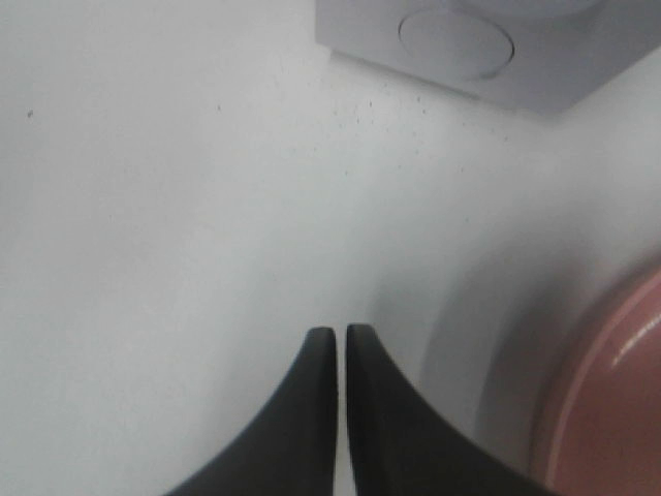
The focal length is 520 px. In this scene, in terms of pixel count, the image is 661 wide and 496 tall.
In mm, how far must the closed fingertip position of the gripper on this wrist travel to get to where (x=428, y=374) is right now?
76

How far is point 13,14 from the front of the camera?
195 mm

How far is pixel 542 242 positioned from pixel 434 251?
0.041m

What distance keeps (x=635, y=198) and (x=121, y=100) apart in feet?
0.643

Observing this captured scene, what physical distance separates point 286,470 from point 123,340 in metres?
0.132

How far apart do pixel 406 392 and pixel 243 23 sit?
160 mm

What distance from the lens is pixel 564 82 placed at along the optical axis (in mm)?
143

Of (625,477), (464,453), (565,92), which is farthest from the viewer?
(625,477)

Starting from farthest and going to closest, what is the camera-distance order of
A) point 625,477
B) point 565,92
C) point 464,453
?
1. point 625,477
2. point 565,92
3. point 464,453

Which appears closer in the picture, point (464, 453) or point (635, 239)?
point (464, 453)

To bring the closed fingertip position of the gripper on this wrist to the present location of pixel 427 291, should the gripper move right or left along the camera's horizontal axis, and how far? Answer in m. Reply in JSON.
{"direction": "right", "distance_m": 0.035}

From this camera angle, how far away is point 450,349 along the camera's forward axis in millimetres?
187

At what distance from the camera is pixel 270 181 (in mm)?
190

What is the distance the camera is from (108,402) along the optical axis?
176 millimetres

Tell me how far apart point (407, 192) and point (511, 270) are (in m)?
0.048

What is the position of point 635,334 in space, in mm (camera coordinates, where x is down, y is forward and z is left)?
(38, 188, -110)

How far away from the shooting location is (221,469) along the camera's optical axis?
0.066 metres

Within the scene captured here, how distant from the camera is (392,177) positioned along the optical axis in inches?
7.62

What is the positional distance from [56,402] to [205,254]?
0.226ft

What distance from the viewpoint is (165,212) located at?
18.6 centimetres

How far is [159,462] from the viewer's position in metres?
0.175

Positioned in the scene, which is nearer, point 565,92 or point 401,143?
point 565,92

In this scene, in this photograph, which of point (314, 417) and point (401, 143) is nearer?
point (314, 417)

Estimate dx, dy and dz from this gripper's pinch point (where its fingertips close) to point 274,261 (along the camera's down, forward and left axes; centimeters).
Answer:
(-2.0, 6.6, 2.1)

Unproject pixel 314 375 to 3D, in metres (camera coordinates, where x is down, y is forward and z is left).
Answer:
(0.026, 0.093, 0.003)

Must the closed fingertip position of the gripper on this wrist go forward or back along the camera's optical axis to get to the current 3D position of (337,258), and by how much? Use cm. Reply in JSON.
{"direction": "forward", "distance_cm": 6.7}

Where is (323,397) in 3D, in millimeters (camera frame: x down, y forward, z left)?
(29, 89, 1)
